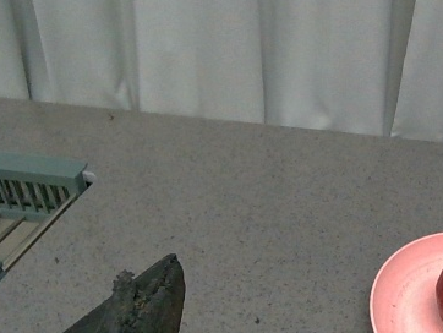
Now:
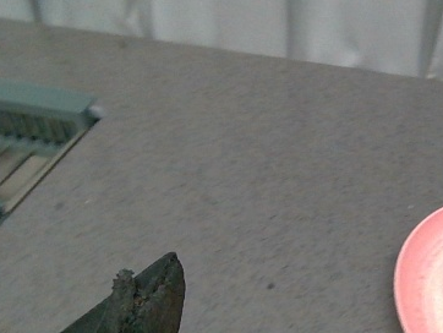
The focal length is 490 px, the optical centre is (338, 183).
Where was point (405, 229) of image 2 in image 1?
[377, 266]
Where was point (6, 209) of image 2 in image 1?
[5, 266]
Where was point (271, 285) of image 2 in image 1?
[257, 320]
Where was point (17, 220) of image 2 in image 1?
[17, 275]
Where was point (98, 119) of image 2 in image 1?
[90, 183]
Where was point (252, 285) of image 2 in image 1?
[241, 321]
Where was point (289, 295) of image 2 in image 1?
[275, 328]
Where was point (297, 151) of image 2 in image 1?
[277, 203]
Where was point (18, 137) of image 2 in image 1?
[10, 205]
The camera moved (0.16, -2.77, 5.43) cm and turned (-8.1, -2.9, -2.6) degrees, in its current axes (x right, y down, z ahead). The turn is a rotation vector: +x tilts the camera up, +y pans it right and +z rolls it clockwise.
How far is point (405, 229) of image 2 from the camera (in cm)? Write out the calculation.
Match in image 1: (377, 266)
Lens distortion: small
Corrected for the turn = (377, 266) rotated by (8.1, 2.9, 2.6) degrees = (399, 198)
Parallax in y = 198 − 229 = -31 px
Pixels from centre = 198 − 183 = 15 px
Depth = (focal length × move down − pixels from centre × move ahead) ÷ parallax = (490 × (-2.77) − 15 × 5.43) ÷ (-31) = (-1357.3 − 81.45) ÷ (-31) = -1438.75 ÷ (-31) = 46.4 cm
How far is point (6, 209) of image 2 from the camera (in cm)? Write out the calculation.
Match in image 1: (5, 266)
Lens distortion: small
Corrected for the turn = (5, 266) rotated by (8.1, 2.9, 2.6) degrees = (42, 181)
Parallax in x = 42 − 6 = 36 px
Pixels from centre = 42 − 338 = -296 px
Depth = (focal length × move right − pixels from centre × move ahead) ÷ parallax = (490 × 0.16 − (-296) × 5.43) ÷ 36 = (78.4 − (-1607.28)) ÷ 36 = 1685.68 ÷ 36 = 46.8 cm
